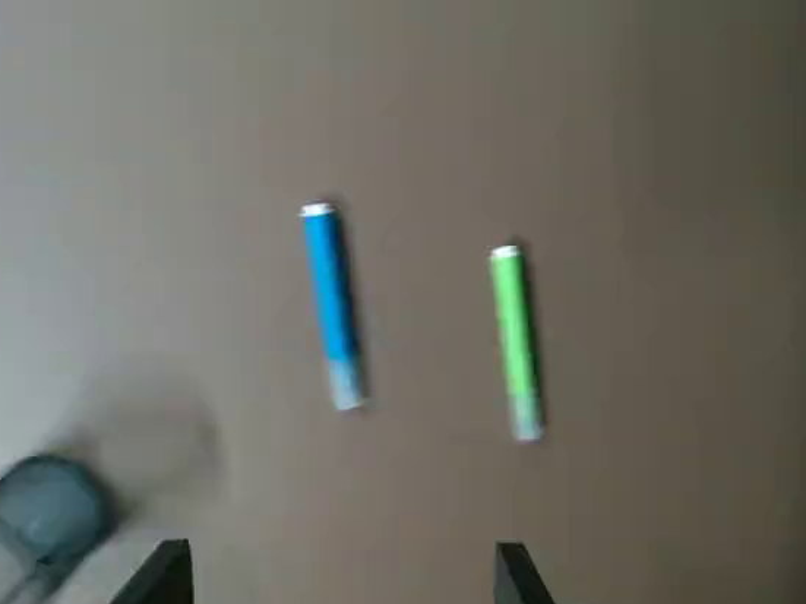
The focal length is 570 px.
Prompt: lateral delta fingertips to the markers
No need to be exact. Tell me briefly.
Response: For the markers: 2 cm to the left.

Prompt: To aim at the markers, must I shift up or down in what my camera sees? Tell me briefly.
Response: Nudge it up.

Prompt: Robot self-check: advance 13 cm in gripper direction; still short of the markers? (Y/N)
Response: Y.

